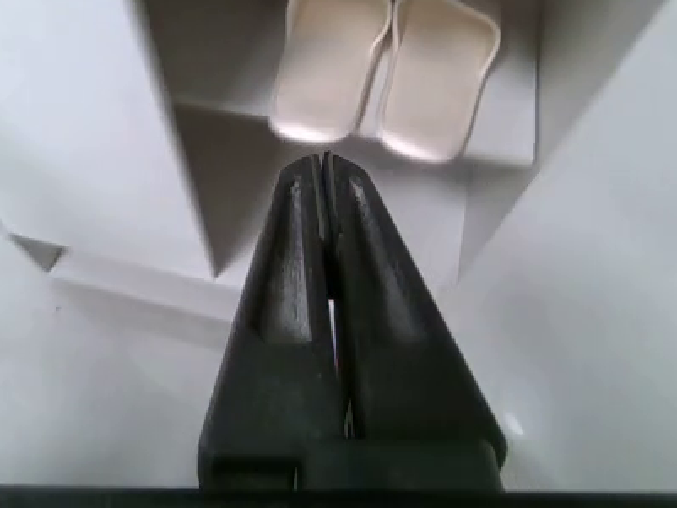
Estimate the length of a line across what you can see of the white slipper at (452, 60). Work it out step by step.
Physical size ≈ 8.6 cm
Edges: (393, 53), (490, 65)
Size in the image = √((490 - 393)² + (65 - 53)²) = 98 px
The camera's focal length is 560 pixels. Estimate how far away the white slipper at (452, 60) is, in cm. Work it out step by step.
Depth = focal length × physical size / size in the image = 560 × 8.6 / 98 = 49.1 cm
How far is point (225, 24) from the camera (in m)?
0.537
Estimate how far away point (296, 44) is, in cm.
49.9
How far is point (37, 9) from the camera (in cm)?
34.7
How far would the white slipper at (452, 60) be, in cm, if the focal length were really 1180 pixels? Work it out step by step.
Depth = focal length × physical size / size in the image = 1180 × 8.6 / 98 = 103.6 cm
